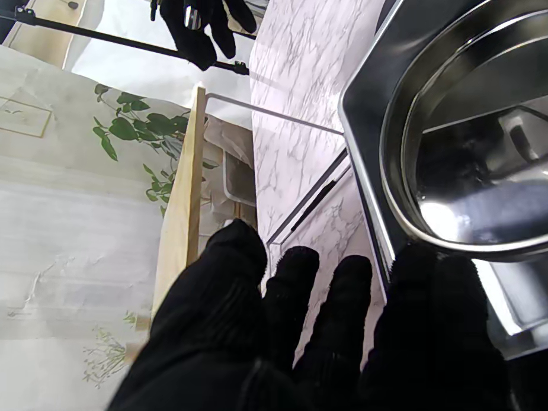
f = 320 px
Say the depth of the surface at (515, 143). approximately 18.6cm
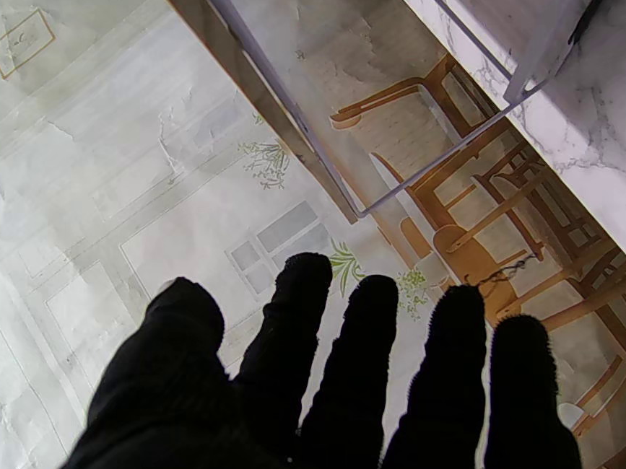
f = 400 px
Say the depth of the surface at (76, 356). approximately 64.5cm
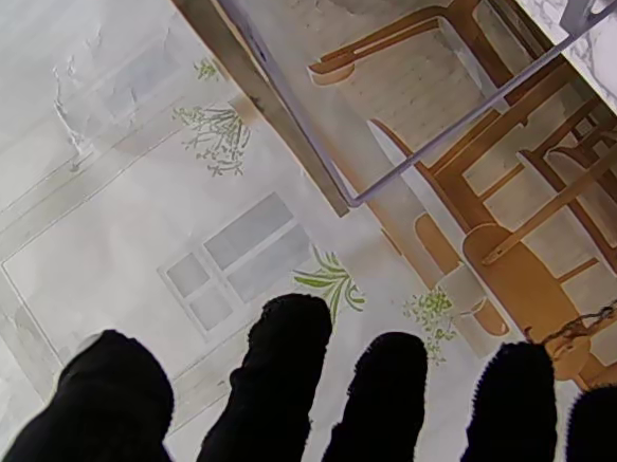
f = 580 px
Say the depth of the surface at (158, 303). approximately 61.2cm
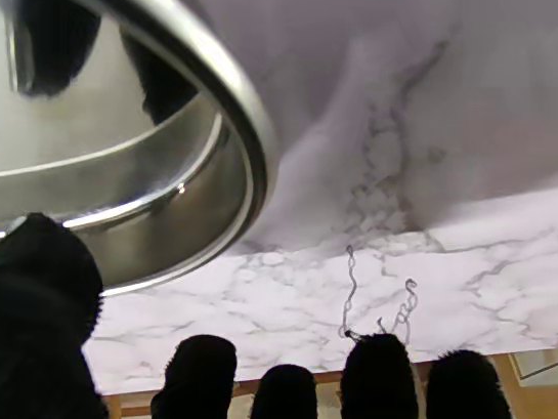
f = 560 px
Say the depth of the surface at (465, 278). approximately 23.4cm
